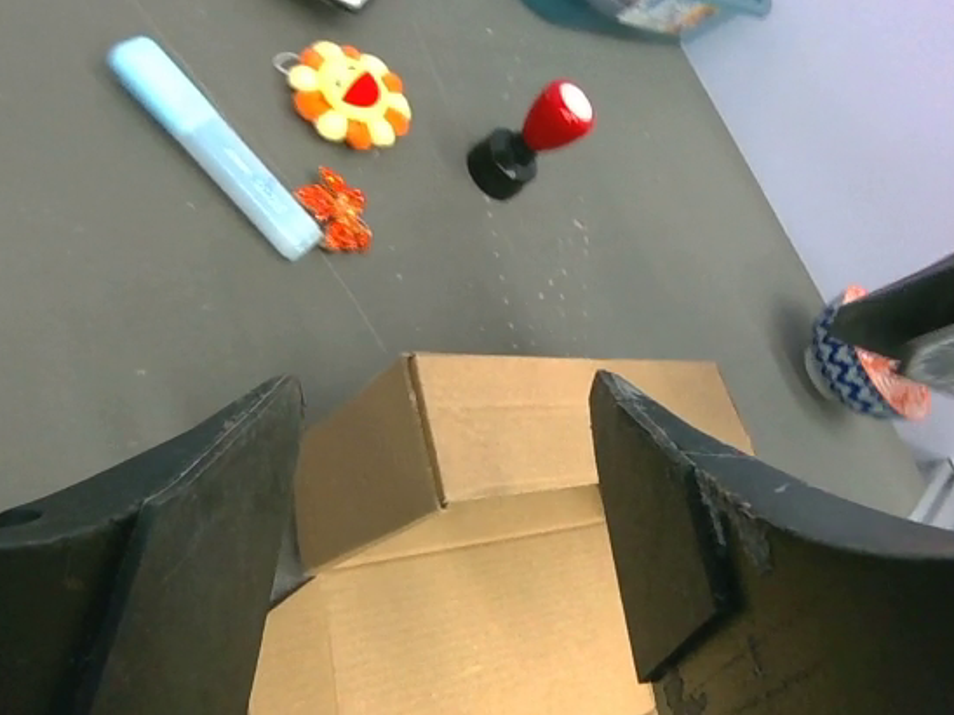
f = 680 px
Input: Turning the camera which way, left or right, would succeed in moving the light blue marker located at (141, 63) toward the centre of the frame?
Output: Left
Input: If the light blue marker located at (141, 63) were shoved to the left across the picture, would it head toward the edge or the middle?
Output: The edge
